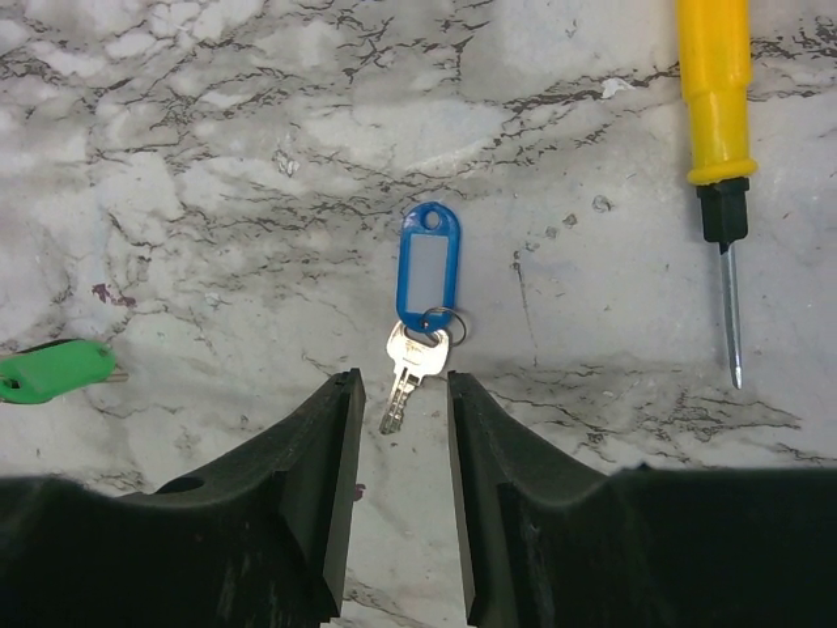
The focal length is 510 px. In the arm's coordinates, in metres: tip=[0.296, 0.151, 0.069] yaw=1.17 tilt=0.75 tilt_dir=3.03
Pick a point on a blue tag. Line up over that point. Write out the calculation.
Blue tag: at (428, 258)
Where the gripper would land: (444, 346)
Error right in the image ≈ -0.005 m
Error up in the image ≈ 0.034 m
Image right, in the arm's axes = (cos(yaw), sin(yaw)) = (cos(1.17), sin(1.17)) = (0.390, 0.921)
Image up, in the arm's axes = (-sin(yaw), cos(yaw)) = (-0.921, 0.390)
Move = error right × image right + error up × image up = -0.005 × (0.390, 0.921) + 0.034 × (-0.921, 0.390) = (-0.033, 0.009) m
Goal = tip + move = (0.296, 0.151) + (-0.033, 0.009) = (0.263, 0.160) m
Distance to move = √((-0.033)² + 0.009²) = 0.034 m
Lined up to begin with (within 0.02 m)? 0.034 ≥ 0.02, so no
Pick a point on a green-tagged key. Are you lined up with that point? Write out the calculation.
Green-tagged key: at (54, 369)
Where the gripper would land: (444, 346)
Error right in the image ≈ -0.160 m
Error up in the image ≈ -0.009 m
Image right, in the arm's axes = (cos(yaw), sin(yaw)) = (cos(1.17), sin(1.17)) = (0.390, 0.921)
Image up, in the arm's axes = (-sin(yaw), cos(yaw)) = (-0.921, 0.390)
Move = error right × image right + error up × image up = -0.160 × (0.390, 0.921) + (-0.009) × (-0.921, 0.390) = (-0.054, -0.151) m
Goal = tip + move = (0.296, 0.151) + (-0.054, -0.151) = (0.242, 0.000) m
Distance to move = √((-0.054)² + (-0.151)²) = 0.160 m
Lined up (within 0.02 m)? 0.160 ≥ 0.02, so no
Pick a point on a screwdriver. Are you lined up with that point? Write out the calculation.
Screwdriver: at (713, 26)
Where the gripper would land: (444, 346)
Error right in the image ≈ 0.085 m
Error up in the image ≈ 0.100 m
Image right, in the arm's axes = (cos(yaw), sin(yaw)) = (cos(1.17), sin(1.17)) = (0.390, 0.921)
Image up, in the arm's axes = (-sin(yaw), cos(yaw)) = (-0.921, 0.390)
Move = error right × image right + error up × image up = 0.085 × (0.390, 0.921) + 0.100 × (-0.921, 0.390) = (-0.059, 0.117) m
Goal = tip + move = (0.296, 0.151) + (-0.059, 0.117) = (0.237, 0.268) m
Distance to move = √((-0.059)² + 0.117²) = 0.131 m
Lined up (within 0.02 m)? 0.131 ≥ 0.02, so no
